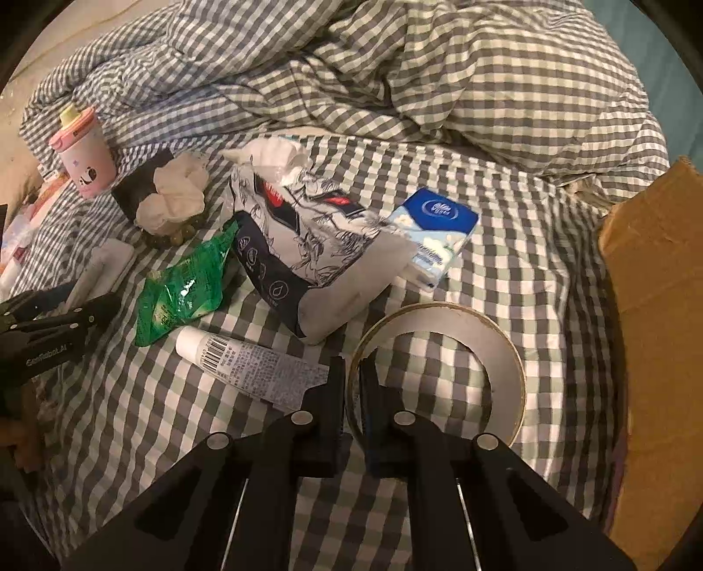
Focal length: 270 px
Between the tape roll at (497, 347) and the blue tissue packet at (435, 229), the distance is 8.5 cm.
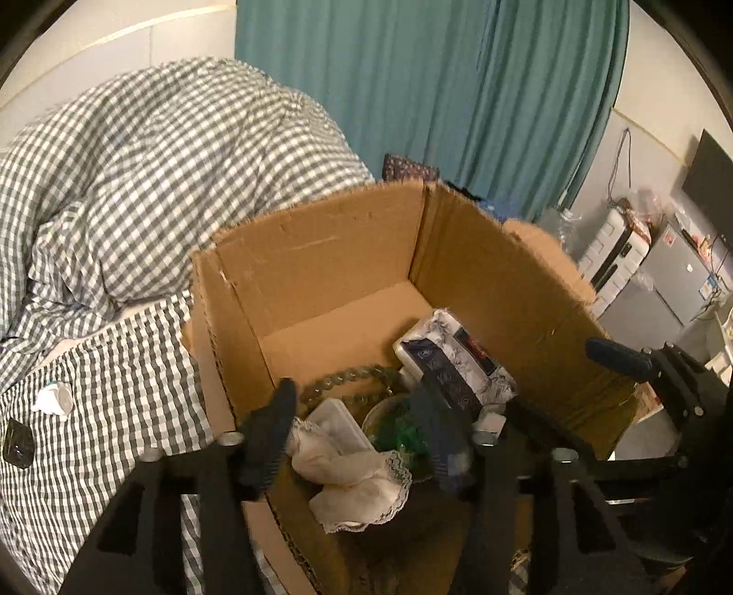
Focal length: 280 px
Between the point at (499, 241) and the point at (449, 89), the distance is 184.1 cm.
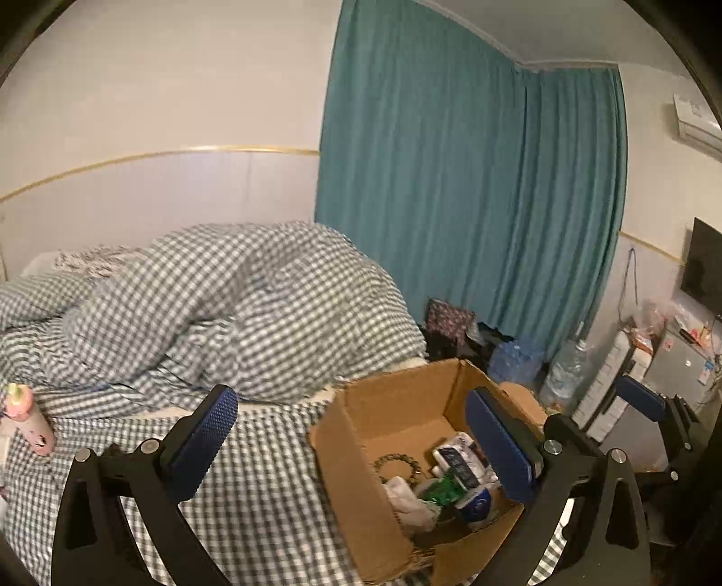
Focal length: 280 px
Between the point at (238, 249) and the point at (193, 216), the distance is 83.5 cm.
